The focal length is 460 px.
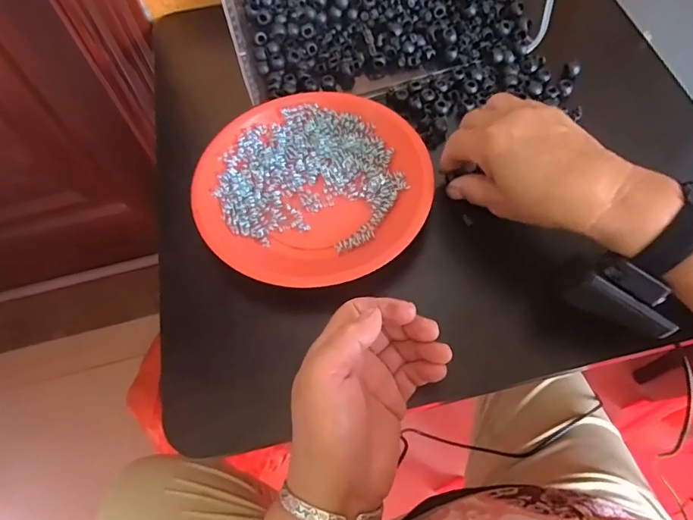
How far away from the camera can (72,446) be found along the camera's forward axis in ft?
4.22

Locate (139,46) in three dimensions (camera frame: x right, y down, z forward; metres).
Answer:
(-0.248, -0.256, 0.552)

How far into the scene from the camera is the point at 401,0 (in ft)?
1.54

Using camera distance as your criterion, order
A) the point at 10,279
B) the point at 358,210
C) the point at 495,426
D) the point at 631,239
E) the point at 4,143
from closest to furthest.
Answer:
the point at 631,239 < the point at 358,210 < the point at 495,426 < the point at 4,143 < the point at 10,279

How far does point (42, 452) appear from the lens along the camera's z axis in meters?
1.24

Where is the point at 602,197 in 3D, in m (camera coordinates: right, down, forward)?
(0.158, -0.039, 0.284)

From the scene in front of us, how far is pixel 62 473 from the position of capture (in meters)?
1.26

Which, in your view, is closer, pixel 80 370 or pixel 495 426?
pixel 495 426

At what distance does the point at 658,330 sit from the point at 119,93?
2.119 feet

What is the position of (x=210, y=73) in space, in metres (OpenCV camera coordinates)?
(-0.180, -0.248, 0.610)

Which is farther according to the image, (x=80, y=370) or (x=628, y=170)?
(x=80, y=370)

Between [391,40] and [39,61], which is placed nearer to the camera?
[391,40]

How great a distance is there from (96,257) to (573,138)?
1.29 meters

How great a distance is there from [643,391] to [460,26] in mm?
920

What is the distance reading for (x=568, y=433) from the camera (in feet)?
1.69

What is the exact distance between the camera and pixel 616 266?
286 mm

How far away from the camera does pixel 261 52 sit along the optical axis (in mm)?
451

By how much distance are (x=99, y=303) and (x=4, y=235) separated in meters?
0.29

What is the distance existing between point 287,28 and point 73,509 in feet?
4.59

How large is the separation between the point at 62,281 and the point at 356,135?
1.15 m

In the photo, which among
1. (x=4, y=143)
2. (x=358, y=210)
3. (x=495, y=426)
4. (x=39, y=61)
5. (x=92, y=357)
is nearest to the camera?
(x=358, y=210)

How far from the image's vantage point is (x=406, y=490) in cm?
94.4

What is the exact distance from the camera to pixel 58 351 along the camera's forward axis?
1249mm
